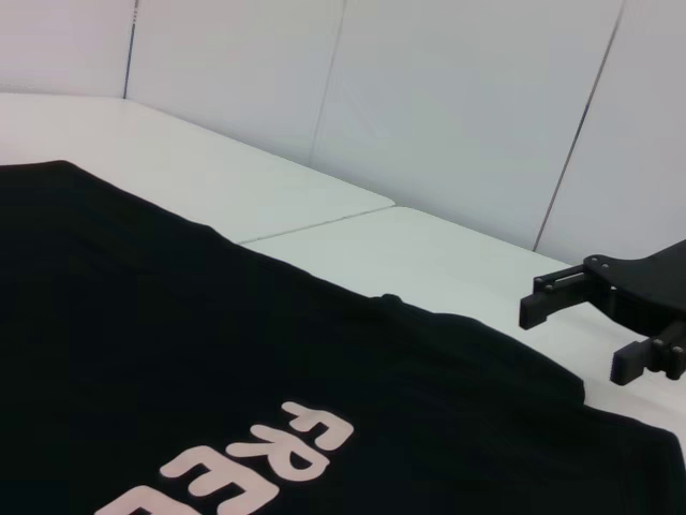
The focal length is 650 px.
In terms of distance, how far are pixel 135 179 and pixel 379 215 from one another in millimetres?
296

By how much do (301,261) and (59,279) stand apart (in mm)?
218

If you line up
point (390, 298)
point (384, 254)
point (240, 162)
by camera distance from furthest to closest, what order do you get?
point (240, 162) > point (384, 254) > point (390, 298)

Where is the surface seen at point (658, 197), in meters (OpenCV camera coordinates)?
(0.368, -0.072, 0.753)

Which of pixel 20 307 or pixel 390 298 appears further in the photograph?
pixel 390 298

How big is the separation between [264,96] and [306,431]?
71.0 cm

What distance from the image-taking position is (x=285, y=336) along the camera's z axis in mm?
456

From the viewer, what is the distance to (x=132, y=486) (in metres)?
0.293

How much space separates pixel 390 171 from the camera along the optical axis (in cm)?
90.4

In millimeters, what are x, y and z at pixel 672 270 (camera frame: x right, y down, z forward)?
(216, 7, 424)

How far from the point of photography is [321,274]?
589mm

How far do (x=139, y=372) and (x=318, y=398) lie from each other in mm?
105

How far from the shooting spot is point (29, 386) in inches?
13.51

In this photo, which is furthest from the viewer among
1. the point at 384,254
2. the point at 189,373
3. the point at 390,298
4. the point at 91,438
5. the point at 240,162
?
the point at 240,162

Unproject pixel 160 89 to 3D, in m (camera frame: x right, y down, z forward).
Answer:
(-0.285, -0.279, 1.070)

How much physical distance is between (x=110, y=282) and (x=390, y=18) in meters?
0.559

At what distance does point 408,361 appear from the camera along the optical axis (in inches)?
18.02

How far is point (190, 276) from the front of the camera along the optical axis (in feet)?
1.690

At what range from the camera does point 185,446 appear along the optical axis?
1.072 ft

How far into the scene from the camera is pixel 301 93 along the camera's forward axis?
0.946m

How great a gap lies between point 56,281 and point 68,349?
0.092 meters

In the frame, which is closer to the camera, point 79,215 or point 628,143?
point 79,215

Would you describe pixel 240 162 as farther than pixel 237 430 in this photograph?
Yes
